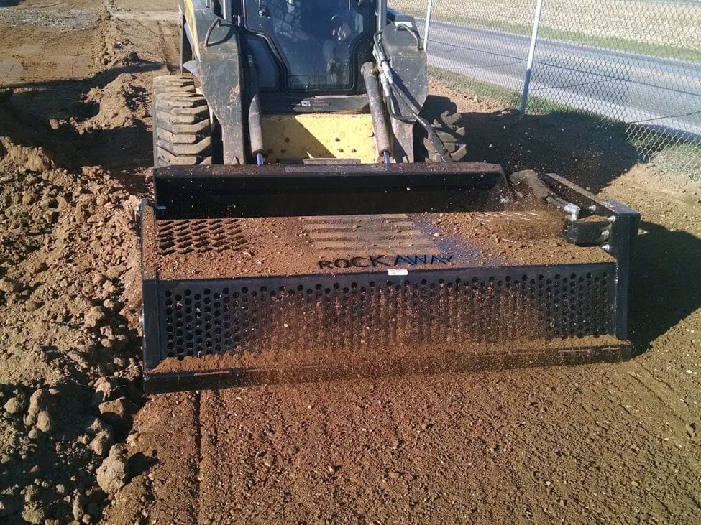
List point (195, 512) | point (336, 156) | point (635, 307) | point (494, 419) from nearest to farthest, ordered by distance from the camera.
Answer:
1. point (195, 512)
2. point (494, 419)
3. point (635, 307)
4. point (336, 156)

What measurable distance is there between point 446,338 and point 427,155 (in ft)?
8.10

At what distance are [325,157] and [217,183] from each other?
1.66 metres

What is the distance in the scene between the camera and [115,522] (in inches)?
124

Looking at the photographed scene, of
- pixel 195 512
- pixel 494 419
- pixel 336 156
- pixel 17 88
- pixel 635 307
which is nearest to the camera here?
pixel 195 512

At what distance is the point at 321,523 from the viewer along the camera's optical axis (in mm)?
3107

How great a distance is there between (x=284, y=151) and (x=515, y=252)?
252cm

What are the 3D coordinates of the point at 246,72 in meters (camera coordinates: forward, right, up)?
(5.98, -0.86, 1.57)

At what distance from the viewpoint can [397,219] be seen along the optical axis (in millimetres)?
4508

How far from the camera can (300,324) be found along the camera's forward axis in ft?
13.1

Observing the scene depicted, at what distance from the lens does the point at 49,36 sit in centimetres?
2059

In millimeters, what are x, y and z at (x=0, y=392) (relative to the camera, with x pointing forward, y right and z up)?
(3866, -1872, -696)

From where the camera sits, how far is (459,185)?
16.6ft

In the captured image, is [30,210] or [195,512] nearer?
[195,512]

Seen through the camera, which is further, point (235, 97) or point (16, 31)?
point (16, 31)

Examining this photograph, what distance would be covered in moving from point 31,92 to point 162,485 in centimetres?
1084

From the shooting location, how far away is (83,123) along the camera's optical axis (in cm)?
1039

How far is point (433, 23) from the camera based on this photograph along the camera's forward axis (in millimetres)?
18485

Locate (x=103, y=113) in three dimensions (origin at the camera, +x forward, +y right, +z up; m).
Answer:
(10.87, -3.71, 2.25)

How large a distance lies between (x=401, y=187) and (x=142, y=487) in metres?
2.61

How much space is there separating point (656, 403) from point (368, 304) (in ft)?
5.61

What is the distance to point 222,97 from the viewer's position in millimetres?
5597

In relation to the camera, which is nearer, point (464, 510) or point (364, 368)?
point (464, 510)
